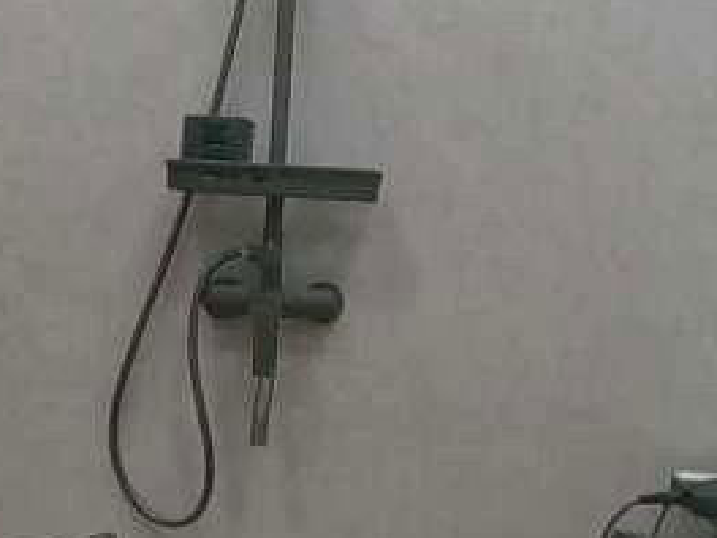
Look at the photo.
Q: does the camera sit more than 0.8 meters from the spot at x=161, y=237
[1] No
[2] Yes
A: 2
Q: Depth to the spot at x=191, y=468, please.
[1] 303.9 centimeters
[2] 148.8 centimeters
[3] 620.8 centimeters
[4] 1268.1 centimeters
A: 2
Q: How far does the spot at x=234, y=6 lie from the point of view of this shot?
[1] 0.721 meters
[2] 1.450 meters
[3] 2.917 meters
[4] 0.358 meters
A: 2
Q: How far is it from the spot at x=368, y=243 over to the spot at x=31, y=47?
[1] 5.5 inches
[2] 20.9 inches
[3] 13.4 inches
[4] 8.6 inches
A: 2
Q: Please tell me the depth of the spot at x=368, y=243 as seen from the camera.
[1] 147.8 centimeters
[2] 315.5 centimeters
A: 1
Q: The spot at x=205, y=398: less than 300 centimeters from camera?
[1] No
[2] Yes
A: 2
